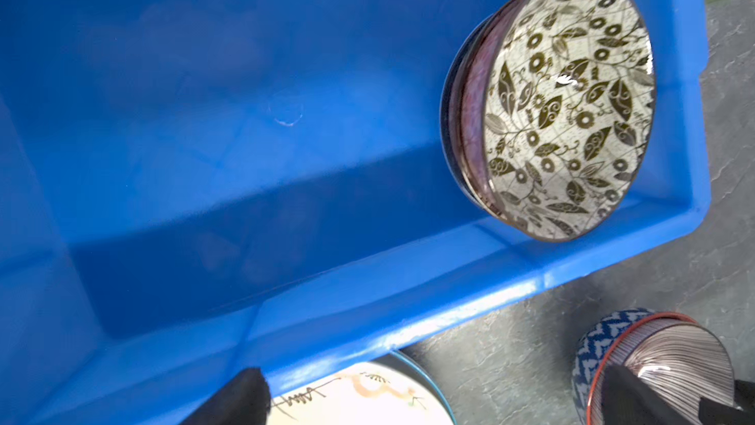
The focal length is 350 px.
For this image, determine the depth of the leaf-patterned bowl at x=567, y=103.
Answer: Looks like 21 cm.
How far is the leaf-patterned bowl at x=567, y=103 from the tool's pointing line, up or down, in the wrist camera image?
Answer: You need 4 cm up.
Is the leaf-patterned bowl at x=567, y=103 left or right of the robot hand?
Answer: Confirmed: right.
